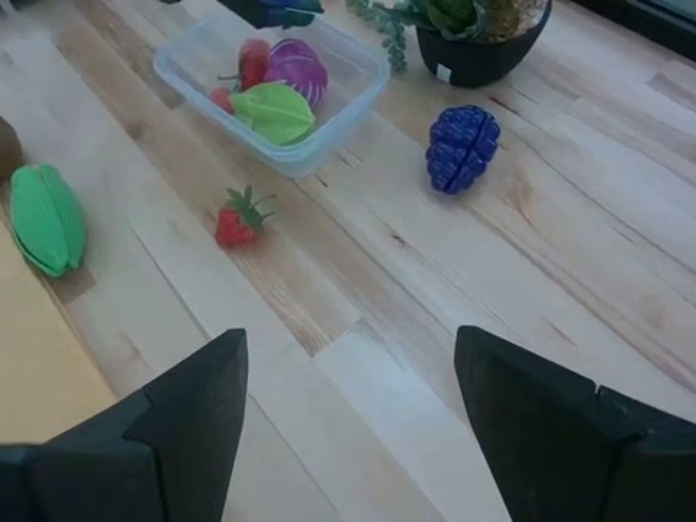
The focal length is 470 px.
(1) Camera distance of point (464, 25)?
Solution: approx. 34 cm
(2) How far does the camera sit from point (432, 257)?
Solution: approx. 34 cm
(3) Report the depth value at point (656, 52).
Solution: approx. 42 cm
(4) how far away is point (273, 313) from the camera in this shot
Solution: approx. 32 cm
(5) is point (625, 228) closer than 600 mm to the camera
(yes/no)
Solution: yes
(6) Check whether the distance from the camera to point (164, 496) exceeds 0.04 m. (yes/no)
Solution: yes
